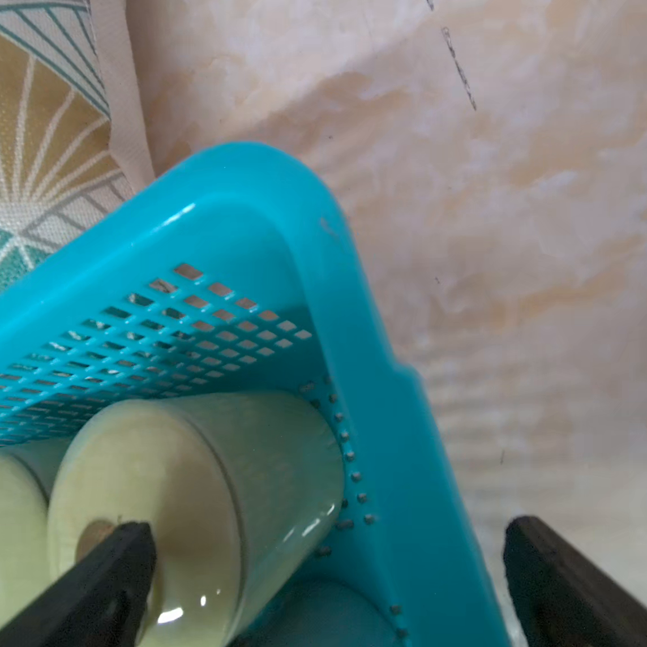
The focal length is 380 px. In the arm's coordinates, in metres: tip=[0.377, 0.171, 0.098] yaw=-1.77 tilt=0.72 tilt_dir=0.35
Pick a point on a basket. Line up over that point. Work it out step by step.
Basket: at (209, 293)
Where the gripper would land: (402, 480)
Offset right in the picture ~ -0.044 m
Offset up in the picture ~ 0.068 m
Picture right, in the arm's axes = (cos(yaw), sin(yaw)) = (cos(-1.77), sin(-1.77)) = (-0.198, -0.980)
Picture up, in the arm's axes = (-sin(yaw), cos(yaw)) = (0.980, -0.198)
Move = offset right * picture right + offset up * picture up = -0.044 * (-0.198, -0.980) + 0.068 * (0.980, -0.198) = (0.075, 0.030) m
New position = tip + move = (0.377, 0.171) + (0.075, 0.030) = (0.452, 0.201) m
Distance to move = sqrt(0.075**2 + 0.030**2) = 0.081 m
Lined up to begin with (within 0.02 m)? 0.081 >= 0.02, so no
